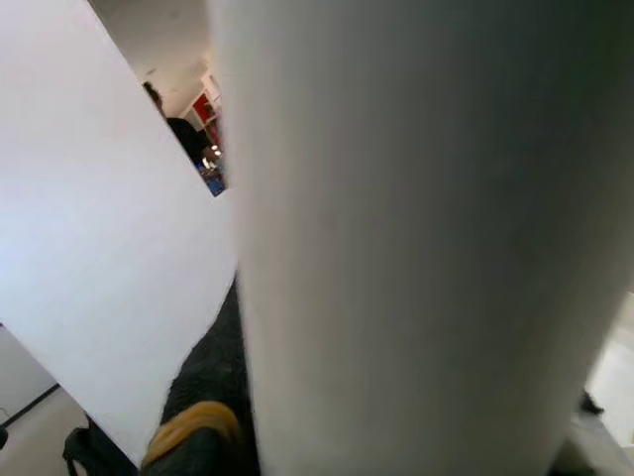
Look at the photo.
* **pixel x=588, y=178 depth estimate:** 0.047 metres
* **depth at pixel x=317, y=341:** 0.059 metres
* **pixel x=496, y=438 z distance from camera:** 0.062 metres
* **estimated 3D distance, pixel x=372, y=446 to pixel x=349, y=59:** 0.056 metres
